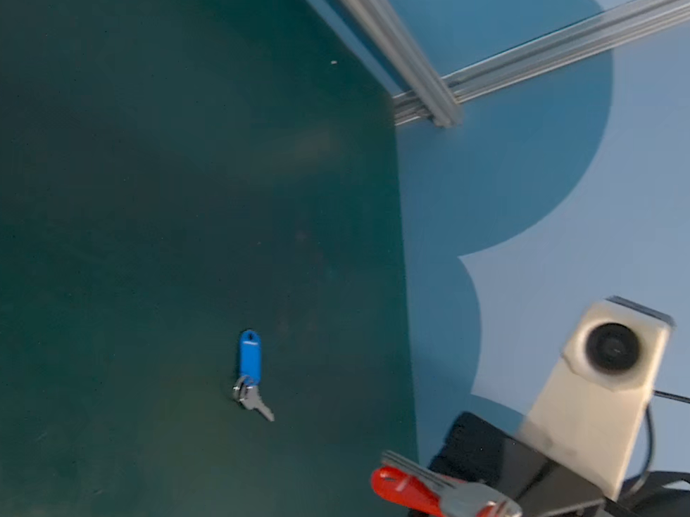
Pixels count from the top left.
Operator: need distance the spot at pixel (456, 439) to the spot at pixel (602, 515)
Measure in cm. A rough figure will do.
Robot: Best guess: 7cm.
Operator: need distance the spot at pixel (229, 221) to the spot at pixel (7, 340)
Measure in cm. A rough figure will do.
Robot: Best guess: 21cm.
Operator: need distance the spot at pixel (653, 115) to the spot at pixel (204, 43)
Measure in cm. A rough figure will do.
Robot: Best guess: 59cm.
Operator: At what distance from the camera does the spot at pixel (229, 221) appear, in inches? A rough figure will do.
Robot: 17in from the camera.
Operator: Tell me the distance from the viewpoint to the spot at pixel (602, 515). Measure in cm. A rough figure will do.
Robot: That's 20cm.
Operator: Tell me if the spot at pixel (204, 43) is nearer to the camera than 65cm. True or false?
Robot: True.
